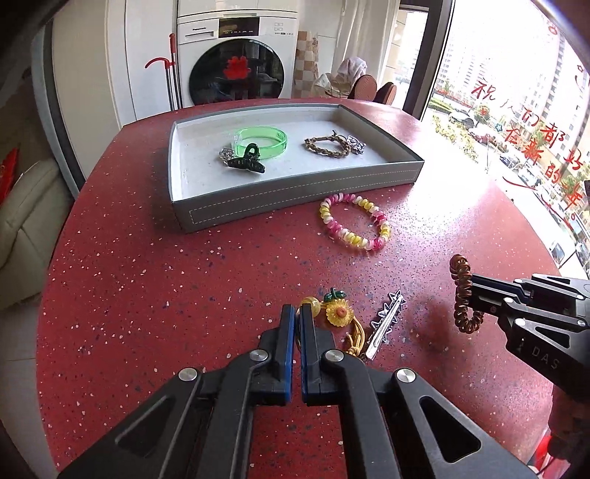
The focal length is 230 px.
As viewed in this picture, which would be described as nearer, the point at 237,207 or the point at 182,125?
the point at 237,207

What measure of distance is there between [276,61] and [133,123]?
2.925 feet

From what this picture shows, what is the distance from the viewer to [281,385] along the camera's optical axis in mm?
64

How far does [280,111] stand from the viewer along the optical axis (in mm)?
318

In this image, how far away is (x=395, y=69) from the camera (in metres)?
1.081

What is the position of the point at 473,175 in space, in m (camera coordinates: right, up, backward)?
(0.353, 0.155, -0.338)

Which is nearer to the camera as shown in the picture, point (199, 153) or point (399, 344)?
point (399, 344)

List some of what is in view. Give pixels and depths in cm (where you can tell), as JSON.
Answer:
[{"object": "brown spiral hair tie", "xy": [463, 291]}, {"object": "washing machine", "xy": [236, 66], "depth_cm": 80.7}, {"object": "braided bracelet", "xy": [326, 146]}, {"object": "yellow hair tie", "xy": [339, 313]}, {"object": "grey tray", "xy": [295, 199], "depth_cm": 20.4}, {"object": "green bangle", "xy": [262, 142]}]

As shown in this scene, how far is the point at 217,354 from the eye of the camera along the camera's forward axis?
12.6 centimetres

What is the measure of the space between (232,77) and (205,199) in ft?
3.611

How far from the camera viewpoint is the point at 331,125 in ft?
1.142

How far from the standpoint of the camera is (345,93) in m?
0.852

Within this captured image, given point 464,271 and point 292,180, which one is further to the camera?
point 292,180

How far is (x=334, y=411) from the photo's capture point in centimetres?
11.1

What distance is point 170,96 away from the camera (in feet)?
2.196

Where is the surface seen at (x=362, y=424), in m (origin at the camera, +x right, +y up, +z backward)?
(0.016, -0.044, -0.044)

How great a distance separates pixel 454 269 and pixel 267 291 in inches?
5.47

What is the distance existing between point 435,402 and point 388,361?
9.1cm
